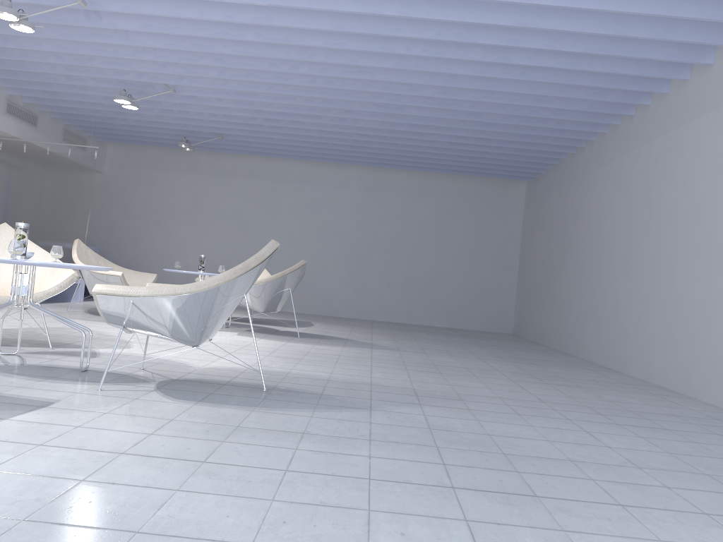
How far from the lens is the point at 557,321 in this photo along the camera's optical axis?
789 centimetres

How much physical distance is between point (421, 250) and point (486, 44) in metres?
5.83

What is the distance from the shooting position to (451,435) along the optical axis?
2.54 meters

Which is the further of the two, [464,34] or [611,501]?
[464,34]

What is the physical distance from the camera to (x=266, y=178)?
1042cm

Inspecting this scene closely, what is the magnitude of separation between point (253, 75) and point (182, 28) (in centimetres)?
111

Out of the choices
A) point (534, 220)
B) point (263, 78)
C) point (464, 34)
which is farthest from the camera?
point (534, 220)

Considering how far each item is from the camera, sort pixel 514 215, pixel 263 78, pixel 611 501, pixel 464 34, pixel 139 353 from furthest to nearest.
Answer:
1. pixel 514 215
2. pixel 263 78
3. pixel 464 34
4. pixel 139 353
5. pixel 611 501

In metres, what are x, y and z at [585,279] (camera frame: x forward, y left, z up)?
(6.99, -2.50, -0.09)

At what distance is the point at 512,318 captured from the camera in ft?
33.8

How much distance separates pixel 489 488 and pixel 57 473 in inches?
48.1

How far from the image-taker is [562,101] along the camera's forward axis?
6.05m

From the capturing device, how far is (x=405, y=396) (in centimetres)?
334

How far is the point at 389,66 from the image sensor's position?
539cm

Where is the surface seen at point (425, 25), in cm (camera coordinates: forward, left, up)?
(469, -48, 184)

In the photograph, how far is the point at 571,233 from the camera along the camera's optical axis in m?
7.66

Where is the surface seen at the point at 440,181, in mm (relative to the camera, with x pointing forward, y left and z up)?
(10368, -1315, 1479)

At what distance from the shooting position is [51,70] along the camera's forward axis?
21.4 ft

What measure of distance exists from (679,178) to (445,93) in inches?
88.8

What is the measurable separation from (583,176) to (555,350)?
2.12 m

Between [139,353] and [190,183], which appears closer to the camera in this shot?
[139,353]

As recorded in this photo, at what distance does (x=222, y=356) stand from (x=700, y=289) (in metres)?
3.43

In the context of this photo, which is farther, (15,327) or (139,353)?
(15,327)
